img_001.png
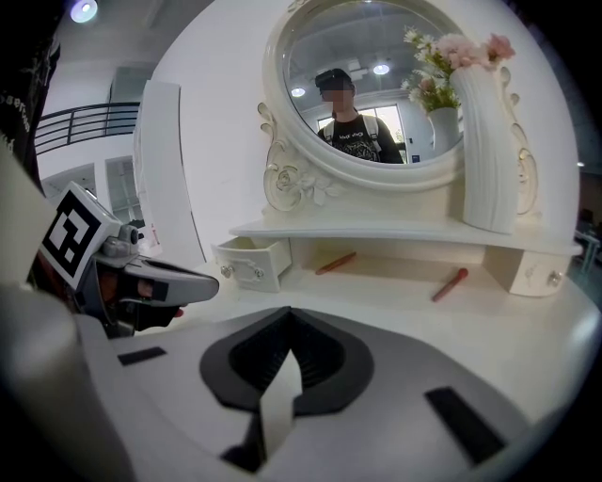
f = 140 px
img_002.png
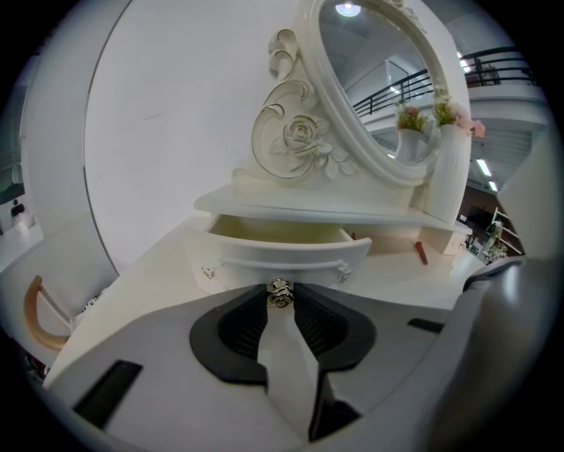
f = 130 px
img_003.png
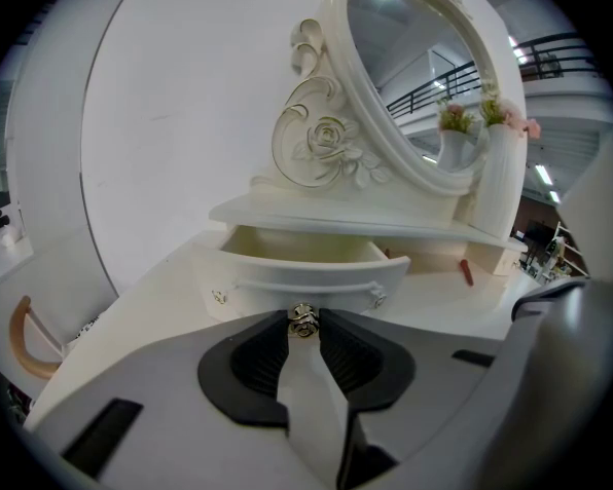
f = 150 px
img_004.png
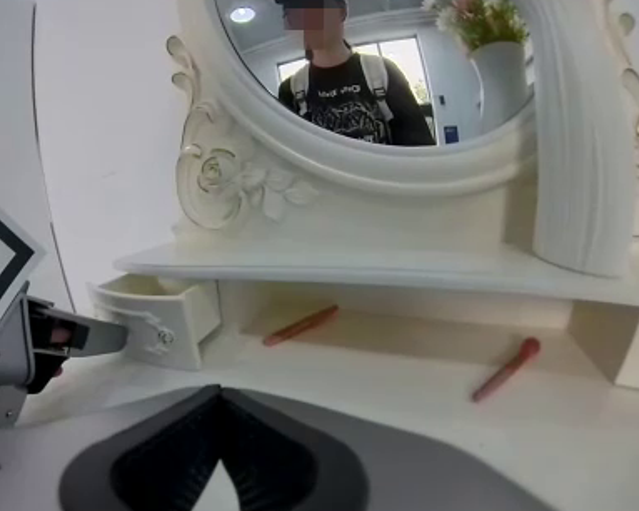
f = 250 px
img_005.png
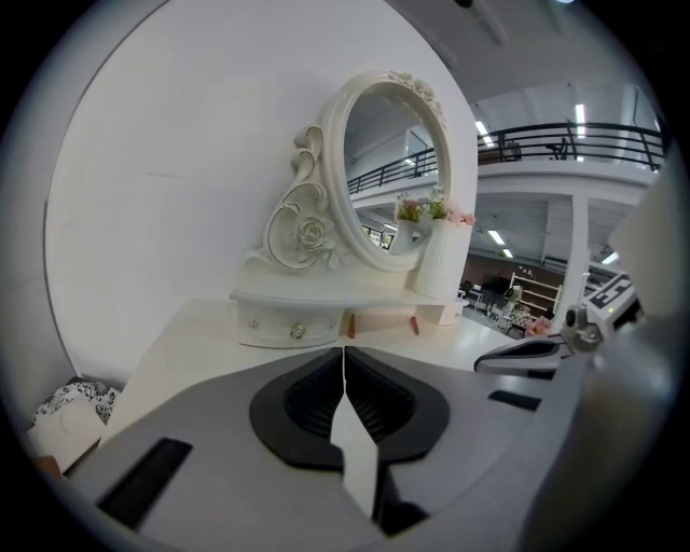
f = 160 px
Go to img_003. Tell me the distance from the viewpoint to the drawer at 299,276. 10.0 centimetres
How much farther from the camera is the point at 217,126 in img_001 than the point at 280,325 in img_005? 20.2 centimetres
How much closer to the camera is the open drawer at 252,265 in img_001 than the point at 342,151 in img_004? 5.2 centimetres
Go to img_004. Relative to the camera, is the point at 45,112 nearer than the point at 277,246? No
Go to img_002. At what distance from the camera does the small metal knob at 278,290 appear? 10.3 centimetres
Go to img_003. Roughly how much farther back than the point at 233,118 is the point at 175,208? 5.7 centimetres
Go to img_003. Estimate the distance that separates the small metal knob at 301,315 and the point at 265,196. 18.8 centimetres
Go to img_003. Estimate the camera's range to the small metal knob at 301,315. 10.4 centimetres
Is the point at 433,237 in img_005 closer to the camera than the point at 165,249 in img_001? Yes
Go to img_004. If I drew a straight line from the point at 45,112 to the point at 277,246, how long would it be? 88.4 centimetres
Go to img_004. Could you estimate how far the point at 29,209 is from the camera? 45.4 centimetres
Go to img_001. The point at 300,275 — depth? 26.4 centimetres
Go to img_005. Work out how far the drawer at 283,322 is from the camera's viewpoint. 22.2 centimetres
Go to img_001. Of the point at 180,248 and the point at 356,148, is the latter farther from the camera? No
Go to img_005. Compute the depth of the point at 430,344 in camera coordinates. 34.6 centimetres
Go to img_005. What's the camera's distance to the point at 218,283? 28.0 centimetres
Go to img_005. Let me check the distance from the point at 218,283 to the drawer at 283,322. 18.2 centimetres
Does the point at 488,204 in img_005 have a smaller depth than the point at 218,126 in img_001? No
